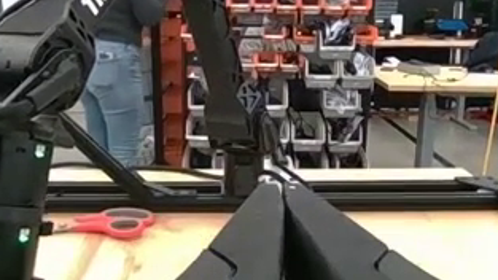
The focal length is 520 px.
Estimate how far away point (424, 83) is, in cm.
223.9
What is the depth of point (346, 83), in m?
2.187
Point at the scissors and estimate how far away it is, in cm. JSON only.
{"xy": [121, 223], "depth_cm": 65.8}
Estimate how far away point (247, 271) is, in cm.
6.7
